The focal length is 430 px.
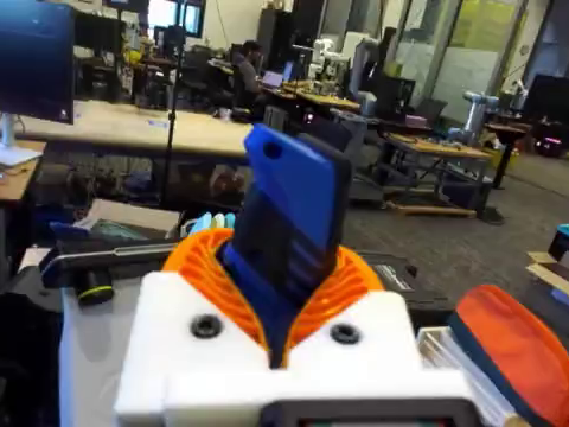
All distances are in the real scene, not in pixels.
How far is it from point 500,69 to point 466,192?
2364 millimetres

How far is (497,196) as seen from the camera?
5337 millimetres

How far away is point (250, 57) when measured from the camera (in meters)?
5.453

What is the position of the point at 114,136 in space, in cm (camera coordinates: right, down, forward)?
(-79.5, -35.8, 198.9)

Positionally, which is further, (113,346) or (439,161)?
(439,161)

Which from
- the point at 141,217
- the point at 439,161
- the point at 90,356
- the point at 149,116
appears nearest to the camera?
the point at 90,356

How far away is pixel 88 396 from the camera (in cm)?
24.1

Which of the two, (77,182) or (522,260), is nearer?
(77,182)

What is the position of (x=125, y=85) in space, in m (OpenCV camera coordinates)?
(-1.392, -1.113, 3.711)

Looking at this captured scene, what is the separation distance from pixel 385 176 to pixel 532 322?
4.175 meters

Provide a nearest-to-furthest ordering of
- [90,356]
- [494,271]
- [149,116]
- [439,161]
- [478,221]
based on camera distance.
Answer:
[90,356] < [149,116] < [494,271] < [478,221] < [439,161]

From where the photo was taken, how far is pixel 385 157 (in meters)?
4.681

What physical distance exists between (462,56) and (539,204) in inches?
88.68

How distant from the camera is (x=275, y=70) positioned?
5846mm

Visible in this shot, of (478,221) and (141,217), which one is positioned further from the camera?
(478,221)

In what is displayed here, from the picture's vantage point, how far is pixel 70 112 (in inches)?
53.98

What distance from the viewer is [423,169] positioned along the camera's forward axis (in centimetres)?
476.9

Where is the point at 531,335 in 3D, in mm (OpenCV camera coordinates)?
(342, 169, 617)

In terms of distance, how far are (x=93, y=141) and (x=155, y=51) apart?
9.672ft

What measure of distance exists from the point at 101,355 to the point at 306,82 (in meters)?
5.632

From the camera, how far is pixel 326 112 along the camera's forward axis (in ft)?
15.313

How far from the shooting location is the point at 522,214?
480.6cm

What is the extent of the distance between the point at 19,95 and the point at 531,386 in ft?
4.966
